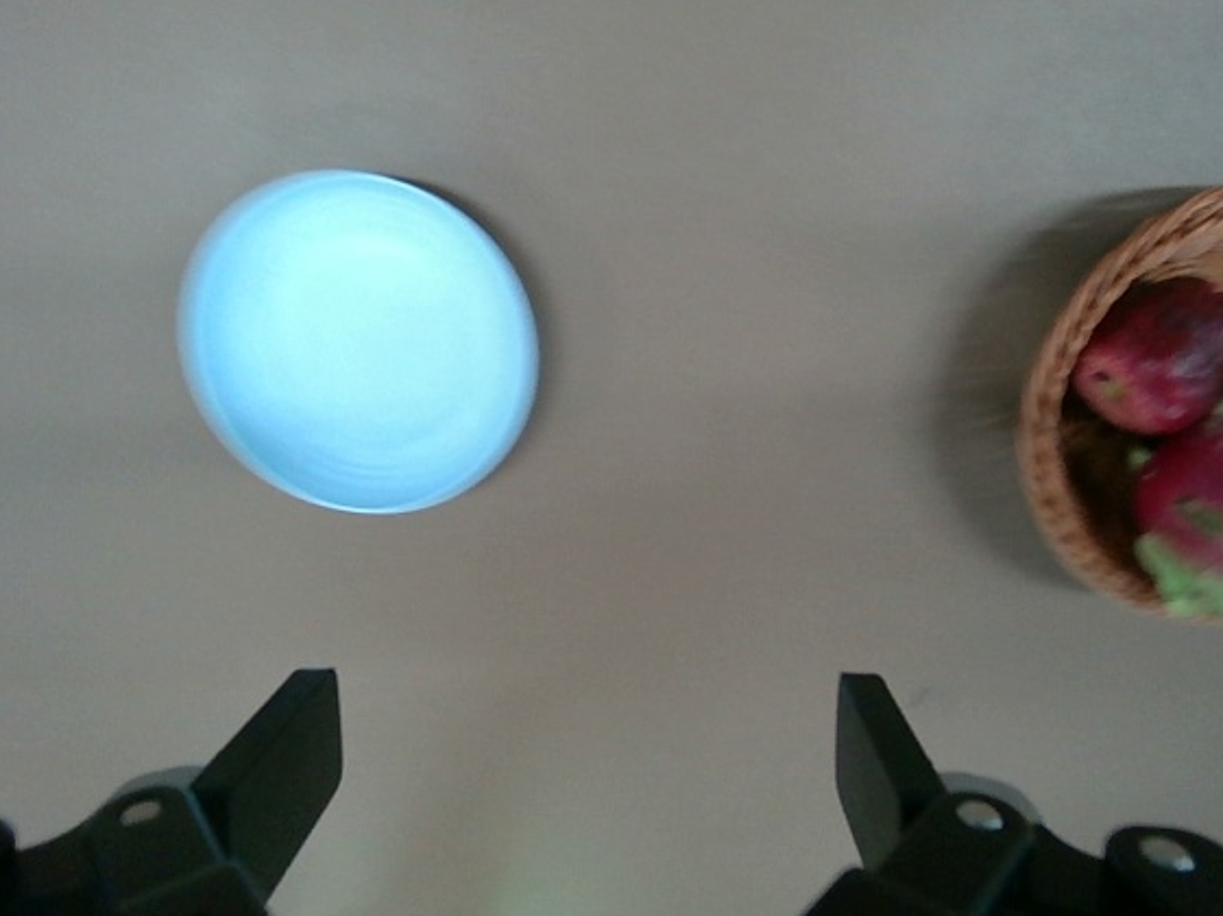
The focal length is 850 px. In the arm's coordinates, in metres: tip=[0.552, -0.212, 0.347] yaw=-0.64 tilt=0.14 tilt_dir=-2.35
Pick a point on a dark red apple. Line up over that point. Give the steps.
Dark red apple: at (1160, 360)
Going straight down, the gripper lands at: (634, 375)
Gap right in the image ~ 0.266 m
Gap up in the image ~ 0.018 m
Image right, in the arm's axes = (cos(yaw), sin(yaw)) = (cos(-0.64), sin(-0.64)) = (0.802, -0.597)
Image up, in the arm's axes = (-sin(yaw), cos(yaw)) = (0.597, 0.802)
Move = gap right * image right + gap up * image up = 0.266 * (0.802, -0.597) + 0.018 * (0.597, 0.802) = (0.224, -0.144) m
Goal = tip + move = (0.552, -0.212) + (0.224, -0.144) = (0.776, -0.356) m
Length of the move = sqrt(0.224**2 + (-0.144)**2) = 0.266 m
Lined up before moving (within 0.02 m)? 0.266 >= 0.02, so no
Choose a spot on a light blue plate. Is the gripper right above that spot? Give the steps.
Light blue plate: at (360, 332)
Going straight down, the gripper lands at: (634, 375)
Gap right in the image ~ -0.160 m
Gap up in the image ~ 0.029 m
Image right, in the arm's axes = (cos(yaw), sin(yaw)) = (cos(-0.64), sin(-0.64)) = (0.802, -0.597)
Image up, in the arm's axes = (-sin(yaw), cos(yaw)) = (0.597, 0.802)
Move = gap right * image right + gap up * image up = -0.160 * (0.802, -0.597) + 0.029 * (0.597, 0.802) = (-0.111, 0.119) m
Goal = tip + move = (0.552, -0.212) + (-0.111, 0.119) = (0.441, -0.093) m
Length of the move = sqrt((-0.111)**2 + 0.119**2) = 0.163 m
Lined up (within 0.02 m)? 0.163 >= 0.02, so no
